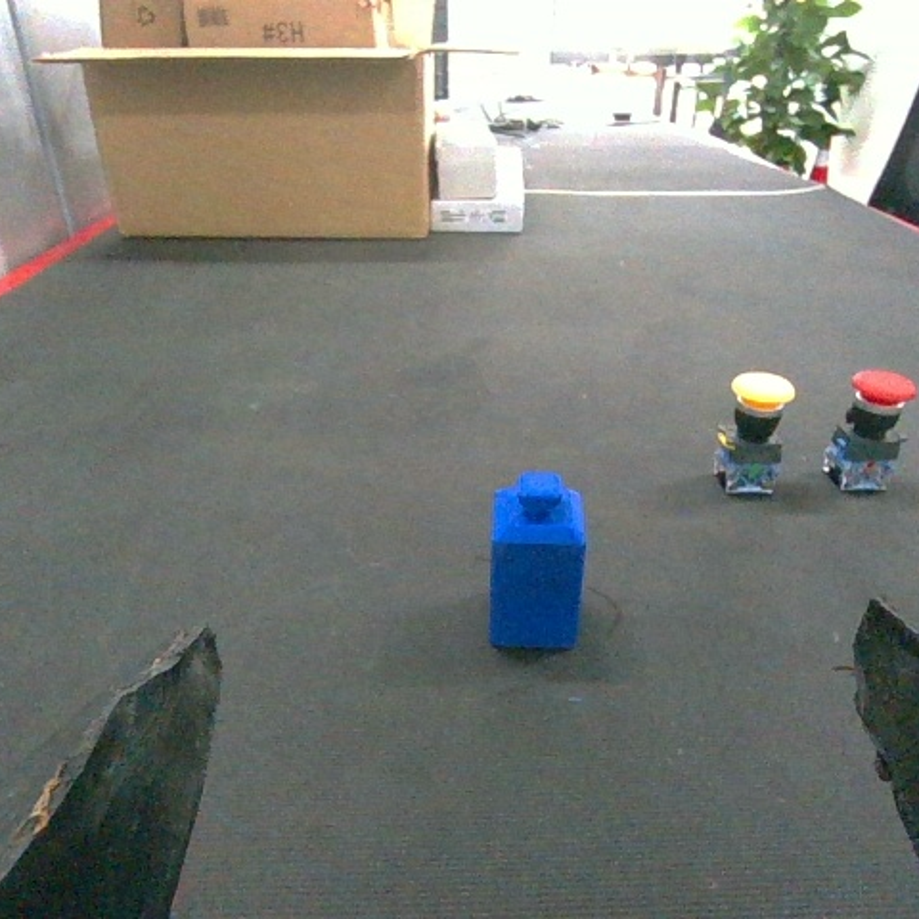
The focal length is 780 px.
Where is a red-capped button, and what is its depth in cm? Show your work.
Position in the image: (881, 387)
Opposite edges: (854, 387), (916, 387)
Apparent span = 916 − 854 = 62 px
Actual span ≈ 3.9 cm
Depth = focal length × actual span / apparent span = 780 × 3.9 / 62 = 49.1 cm
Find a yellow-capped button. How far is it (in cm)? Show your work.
Position in the image: (759, 391)
Opposite edges: (734, 391), (793, 391)
Apparent span = 793 − 734 = 59 px
Actual span ≈ 3.7 cm
Depth = focal length × actual span / apparent span = 780 × 3.7 / 59 = 48.9 cm
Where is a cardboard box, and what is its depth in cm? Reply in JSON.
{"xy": [133, 29], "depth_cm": 102.7}
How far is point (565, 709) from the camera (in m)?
0.376
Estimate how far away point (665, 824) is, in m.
0.325
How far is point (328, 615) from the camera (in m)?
0.435
